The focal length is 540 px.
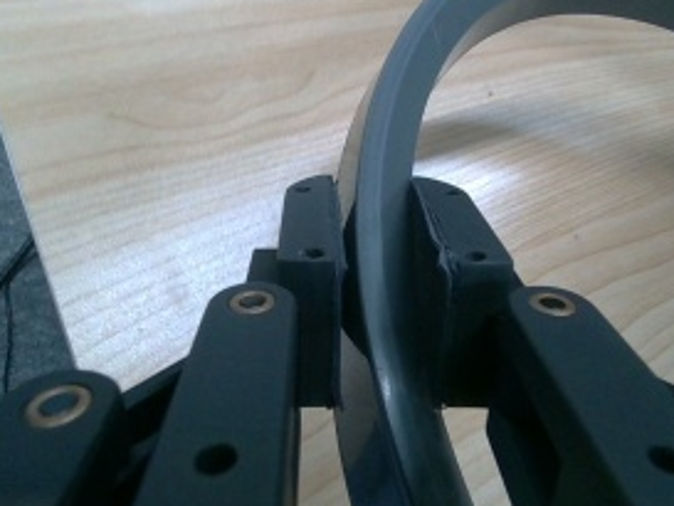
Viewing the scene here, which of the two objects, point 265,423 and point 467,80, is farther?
point 467,80

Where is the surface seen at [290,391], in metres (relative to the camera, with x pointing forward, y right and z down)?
(0.061, -0.005, 0.016)

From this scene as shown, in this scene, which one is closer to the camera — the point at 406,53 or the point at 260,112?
the point at 406,53

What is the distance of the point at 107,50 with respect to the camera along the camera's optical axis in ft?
0.613

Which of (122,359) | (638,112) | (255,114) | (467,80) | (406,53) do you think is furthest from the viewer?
(638,112)

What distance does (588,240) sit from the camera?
0.216 meters

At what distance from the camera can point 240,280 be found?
0.567 feet

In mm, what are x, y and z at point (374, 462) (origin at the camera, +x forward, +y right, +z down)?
(85, 6, 33)

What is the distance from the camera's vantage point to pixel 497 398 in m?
0.081

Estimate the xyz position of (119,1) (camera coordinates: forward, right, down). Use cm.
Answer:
(19.5, -8.0, -9.3)

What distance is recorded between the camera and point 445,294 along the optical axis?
0.261ft

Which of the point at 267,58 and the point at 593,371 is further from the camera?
the point at 267,58

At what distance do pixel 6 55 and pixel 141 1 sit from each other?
5.1cm

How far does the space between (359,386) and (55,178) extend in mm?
129

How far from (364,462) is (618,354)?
0.044 metres

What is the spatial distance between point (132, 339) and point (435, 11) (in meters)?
0.122

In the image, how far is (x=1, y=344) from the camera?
0.702m

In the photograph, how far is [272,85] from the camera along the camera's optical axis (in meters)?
0.201

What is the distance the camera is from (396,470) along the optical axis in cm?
7.9

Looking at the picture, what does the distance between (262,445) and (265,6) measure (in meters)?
0.199

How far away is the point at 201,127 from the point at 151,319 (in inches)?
2.73

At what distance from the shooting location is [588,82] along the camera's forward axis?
248 millimetres

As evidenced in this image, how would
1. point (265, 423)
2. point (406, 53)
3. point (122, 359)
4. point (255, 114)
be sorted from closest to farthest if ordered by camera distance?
point (265, 423)
point (406, 53)
point (122, 359)
point (255, 114)
